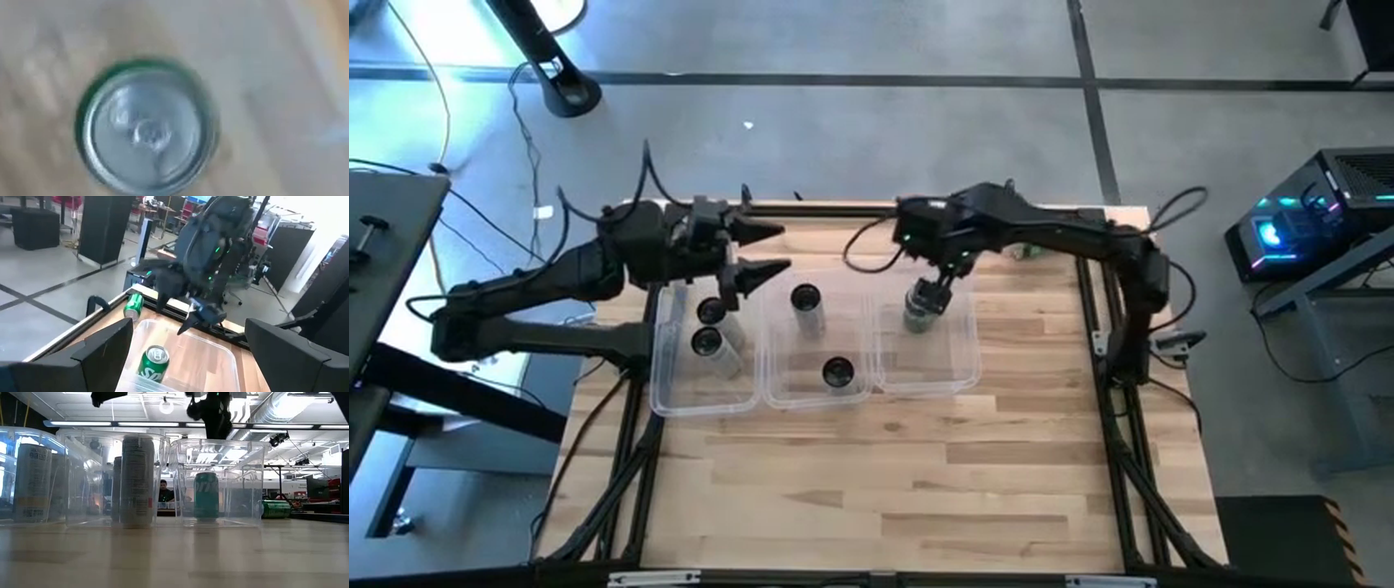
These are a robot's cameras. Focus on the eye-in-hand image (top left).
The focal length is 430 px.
The green soda can seen at (145, 131) width? Answer: 0.058 m
What distance separates the green soda can seen at (145, 131) from the camera? Answer: 0.174 m
